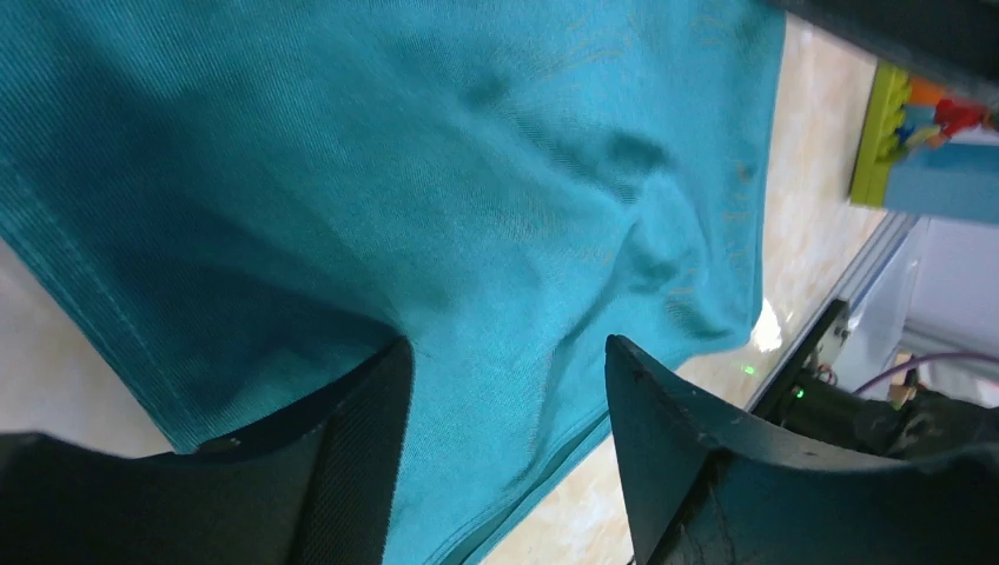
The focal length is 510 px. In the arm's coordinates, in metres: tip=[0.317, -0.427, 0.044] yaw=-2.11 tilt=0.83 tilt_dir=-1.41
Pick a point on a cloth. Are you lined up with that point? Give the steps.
Cloth: at (317, 177)
Going straight down, the gripper lands at: (467, 325)
Offset right in the picture: about -0.043 m
Offset up in the picture: about 0.052 m
Picture right, in the arm's axes = (cos(yaw), sin(yaw)) = (cos(-2.11), sin(-2.11)) = (-0.513, -0.858)
Picture up, in the arm's axes = (-sin(yaw), cos(yaw)) = (0.858, -0.513)
Move = offset right * picture right + offset up * picture up = -0.043 * (-0.513, -0.858) + 0.052 * (0.858, -0.513) = (0.067, 0.010) m
New position = tip + move = (0.317, -0.427) + (0.067, 0.010) = (0.384, -0.417) m
Distance to move = sqrt(0.067^2 + 0.010^2) = 0.068 m
Lined up (within 0.02 m)? 0.068 >= 0.02, so no
